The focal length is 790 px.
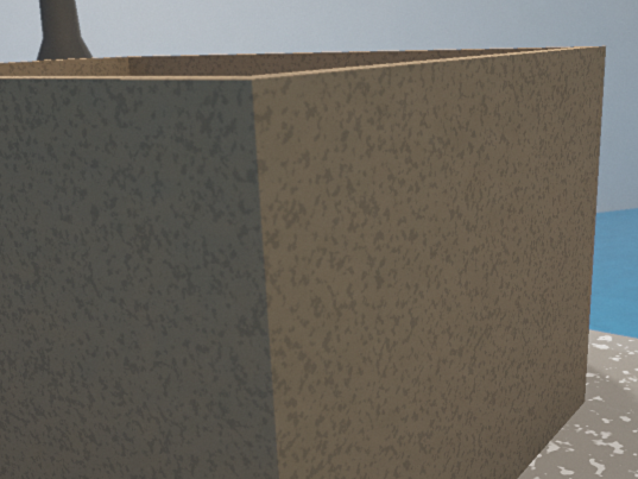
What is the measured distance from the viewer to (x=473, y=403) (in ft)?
1.167

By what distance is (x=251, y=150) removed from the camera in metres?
0.219

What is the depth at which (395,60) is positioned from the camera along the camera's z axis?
513mm

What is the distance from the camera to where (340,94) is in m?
0.246

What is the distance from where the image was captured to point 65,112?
264 millimetres

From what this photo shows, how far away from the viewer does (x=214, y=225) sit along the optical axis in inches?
9.23

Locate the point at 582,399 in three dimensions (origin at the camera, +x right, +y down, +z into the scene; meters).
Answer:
(0.168, 0.102, 0.494)

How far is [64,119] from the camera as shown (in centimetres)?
26.5

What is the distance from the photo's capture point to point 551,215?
408 mm

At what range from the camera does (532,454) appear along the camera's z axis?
430mm
